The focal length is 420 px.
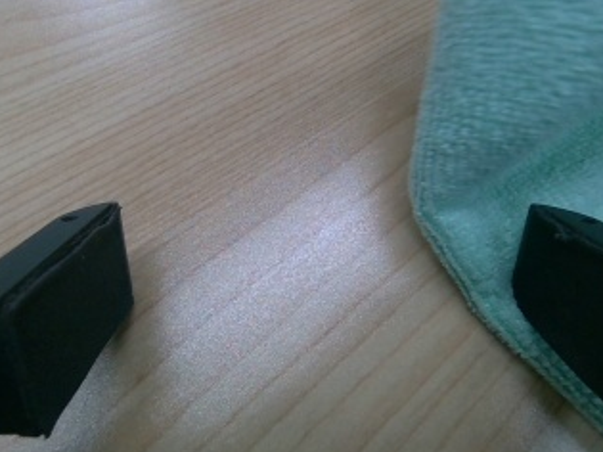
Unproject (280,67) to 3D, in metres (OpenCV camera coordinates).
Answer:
(-0.007, -0.048, 0.127)

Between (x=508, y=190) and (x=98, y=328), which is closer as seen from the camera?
(x=98, y=328)

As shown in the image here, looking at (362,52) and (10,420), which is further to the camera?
(362,52)

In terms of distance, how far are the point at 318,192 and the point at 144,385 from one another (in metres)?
0.062

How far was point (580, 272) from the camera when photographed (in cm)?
7.2

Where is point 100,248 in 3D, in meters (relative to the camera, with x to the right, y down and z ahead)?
(-0.037, 0.004, 0.076)

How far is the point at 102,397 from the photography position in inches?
3.45

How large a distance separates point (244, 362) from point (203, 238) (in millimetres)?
32

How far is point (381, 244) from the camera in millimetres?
105

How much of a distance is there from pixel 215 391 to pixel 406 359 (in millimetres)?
43

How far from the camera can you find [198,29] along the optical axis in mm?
132

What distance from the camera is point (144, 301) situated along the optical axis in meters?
0.096

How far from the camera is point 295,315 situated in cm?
9.6

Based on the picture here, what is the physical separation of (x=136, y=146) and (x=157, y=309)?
0.046 metres

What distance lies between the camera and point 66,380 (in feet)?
0.219

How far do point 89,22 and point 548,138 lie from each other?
137 mm

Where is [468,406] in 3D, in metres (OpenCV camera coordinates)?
(0.036, 0.039, 0.090)

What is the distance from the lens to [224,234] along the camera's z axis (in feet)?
0.341

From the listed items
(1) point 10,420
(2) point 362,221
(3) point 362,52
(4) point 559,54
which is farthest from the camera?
(3) point 362,52

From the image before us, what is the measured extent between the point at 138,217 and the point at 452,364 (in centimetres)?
8.3

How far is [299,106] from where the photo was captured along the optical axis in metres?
0.121

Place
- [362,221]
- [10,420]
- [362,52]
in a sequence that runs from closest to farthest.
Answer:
1. [10,420]
2. [362,221]
3. [362,52]
